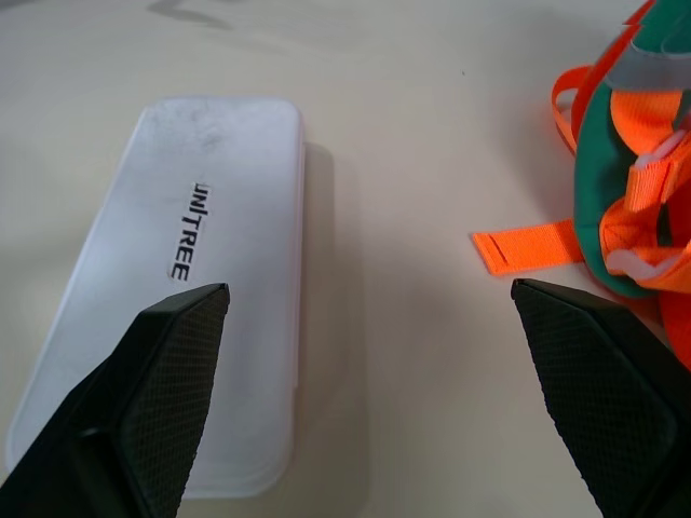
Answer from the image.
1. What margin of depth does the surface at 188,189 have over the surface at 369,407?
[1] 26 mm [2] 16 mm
[1]
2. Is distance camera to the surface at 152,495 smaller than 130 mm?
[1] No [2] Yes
[2]
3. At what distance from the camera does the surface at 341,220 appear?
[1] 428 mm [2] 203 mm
[2]
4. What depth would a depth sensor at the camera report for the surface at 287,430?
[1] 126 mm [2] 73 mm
[1]
